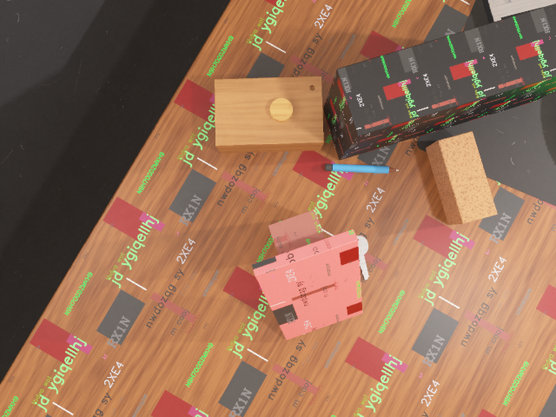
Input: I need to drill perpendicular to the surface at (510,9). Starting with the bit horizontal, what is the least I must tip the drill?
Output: 89°.
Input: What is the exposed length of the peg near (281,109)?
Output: 0.8 cm.
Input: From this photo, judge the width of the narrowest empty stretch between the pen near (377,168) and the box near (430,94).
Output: 0.5 cm.
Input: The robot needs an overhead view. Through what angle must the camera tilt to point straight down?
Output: 4°.
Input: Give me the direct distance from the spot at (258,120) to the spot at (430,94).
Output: 18.9 cm.
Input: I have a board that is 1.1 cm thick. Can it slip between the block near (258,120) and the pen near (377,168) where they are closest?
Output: Yes.
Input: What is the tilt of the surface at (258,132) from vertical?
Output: 90°.
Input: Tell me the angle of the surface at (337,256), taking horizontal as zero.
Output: 59°.
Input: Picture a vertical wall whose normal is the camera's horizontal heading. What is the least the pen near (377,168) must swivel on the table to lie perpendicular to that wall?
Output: 89°.
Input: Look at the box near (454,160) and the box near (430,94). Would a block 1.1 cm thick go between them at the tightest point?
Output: Yes.
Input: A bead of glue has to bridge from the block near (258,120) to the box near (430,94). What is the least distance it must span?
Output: 0.5 cm.
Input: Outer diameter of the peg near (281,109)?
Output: 2.6 cm.
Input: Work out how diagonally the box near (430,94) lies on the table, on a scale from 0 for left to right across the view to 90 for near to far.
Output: 17°.
